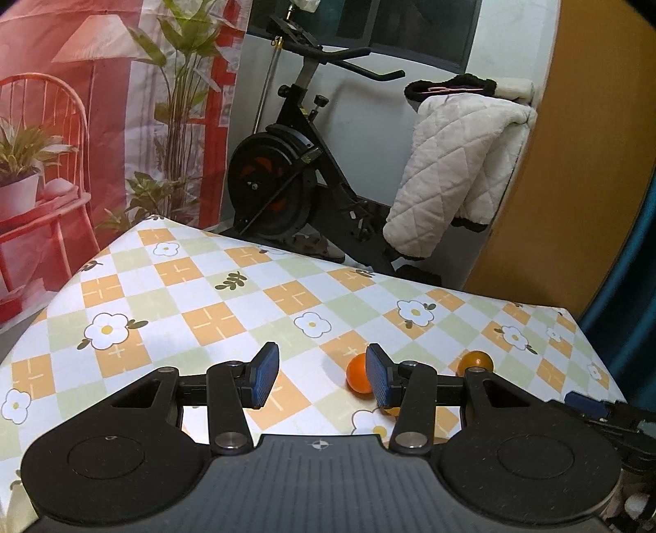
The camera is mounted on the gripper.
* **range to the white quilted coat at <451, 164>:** 692 millimetres.
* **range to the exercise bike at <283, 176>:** 1164 millimetres.
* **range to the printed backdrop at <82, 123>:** 497 millimetres.
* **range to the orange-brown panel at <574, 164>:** 439 millimetres.
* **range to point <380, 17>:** 1047 millimetres.
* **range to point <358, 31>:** 1138 millimetres.
